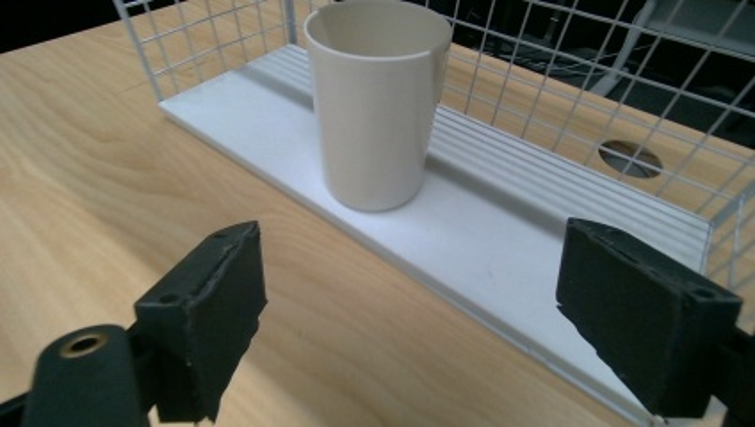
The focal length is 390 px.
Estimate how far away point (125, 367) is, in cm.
5.1
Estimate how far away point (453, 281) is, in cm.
21.3
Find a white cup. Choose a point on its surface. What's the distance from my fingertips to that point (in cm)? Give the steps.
Where the fingertips would meet: at (407, 235), depth ≈ 11.2 cm
White cup: at (378, 40), depth ≈ 22.1 cm
Forward = object depth − fingertip depth = 22.1 − 11.2 = 10.9 cm
Right of the fingertips ≈ -0.8 cm
Down from the fingertips ≈ -10.6 cm
Straight-line distance = √(forward² + right² + down²) = √(10.9² + (-0.8)² + (-10.6)²) = 15.2 cm
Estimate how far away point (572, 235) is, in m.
0.084
